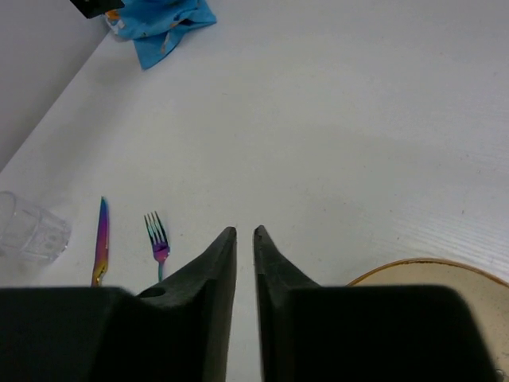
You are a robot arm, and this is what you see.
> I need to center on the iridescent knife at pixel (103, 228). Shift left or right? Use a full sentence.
Relative to the end effector, the iridescent knife at pixel (103, 228) falls on the left.
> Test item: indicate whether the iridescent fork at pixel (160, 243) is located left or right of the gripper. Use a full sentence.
To line up with the iridescent fork at pixel (160, 243), the gripper must shift left.
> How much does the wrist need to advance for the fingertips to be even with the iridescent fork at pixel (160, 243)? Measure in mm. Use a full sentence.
The iridescent fork at pixel (160, 243) lies ahead of the gripper tips, along the gripper axis, by 120 millimeters.
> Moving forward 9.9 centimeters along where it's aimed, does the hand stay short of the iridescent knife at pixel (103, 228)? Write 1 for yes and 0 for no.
1
